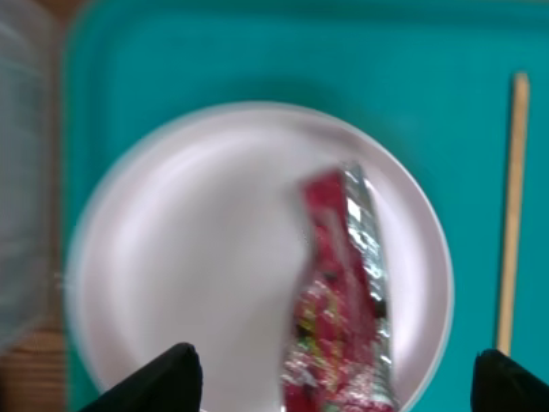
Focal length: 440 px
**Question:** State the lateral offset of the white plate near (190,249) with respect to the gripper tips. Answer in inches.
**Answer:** Left 3.0 in

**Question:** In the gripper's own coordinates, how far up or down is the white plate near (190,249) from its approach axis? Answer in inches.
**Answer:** Down 1.9 in

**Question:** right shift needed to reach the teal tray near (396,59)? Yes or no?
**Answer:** Yes

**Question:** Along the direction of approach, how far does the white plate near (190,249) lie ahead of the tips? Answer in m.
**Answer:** ~0.129 m

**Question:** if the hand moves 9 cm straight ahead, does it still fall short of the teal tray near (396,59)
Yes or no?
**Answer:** Yes

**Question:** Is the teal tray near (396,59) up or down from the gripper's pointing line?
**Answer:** Up

